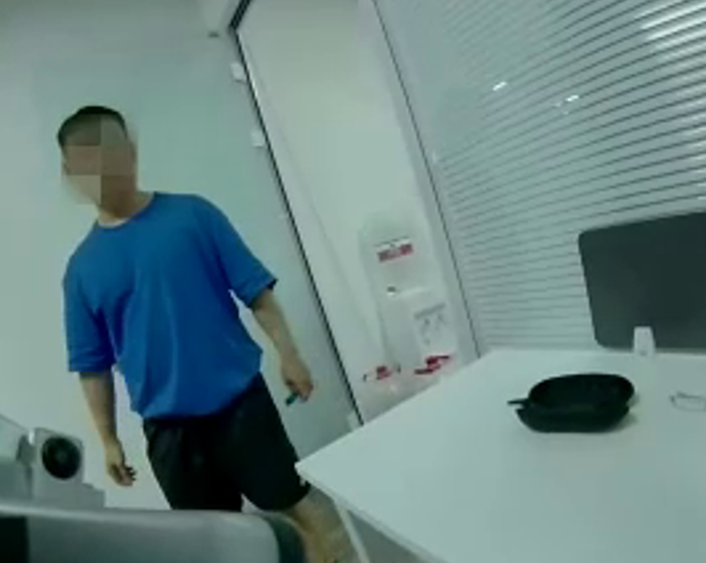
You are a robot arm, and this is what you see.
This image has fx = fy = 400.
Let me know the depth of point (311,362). About 165.9 cm from the camera.
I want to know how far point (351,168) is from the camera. 210.5 cm.
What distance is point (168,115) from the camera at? Point (168,115) sits about 158.4 cm away.
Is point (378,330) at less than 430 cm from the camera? yes
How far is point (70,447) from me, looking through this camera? Maybe 13.9 cm.
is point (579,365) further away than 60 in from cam no
